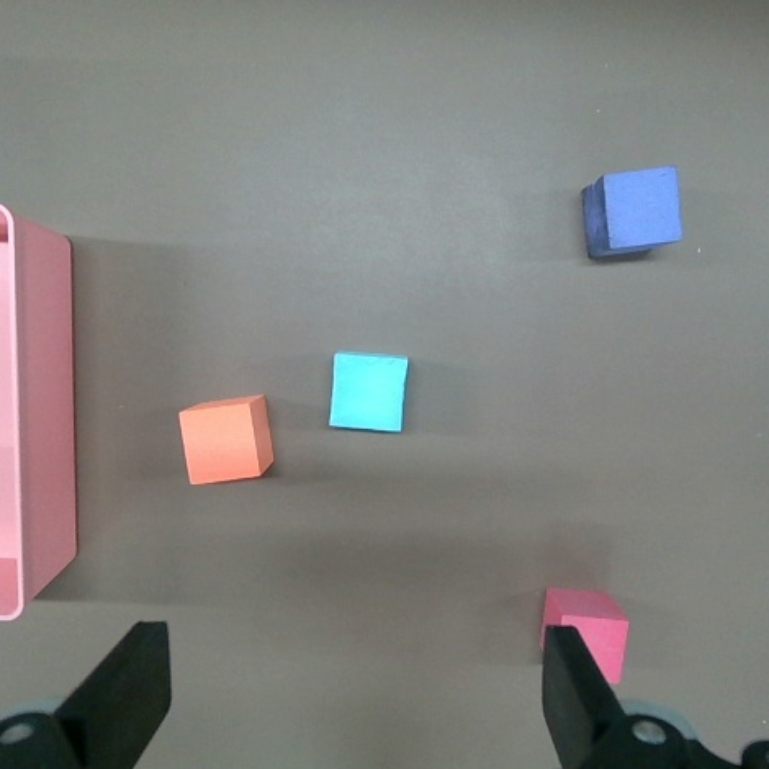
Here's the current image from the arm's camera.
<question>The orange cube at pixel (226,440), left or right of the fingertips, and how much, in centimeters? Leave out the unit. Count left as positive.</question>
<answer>13.1</answer>
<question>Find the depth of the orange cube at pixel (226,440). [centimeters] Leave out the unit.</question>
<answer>51.8</answer>
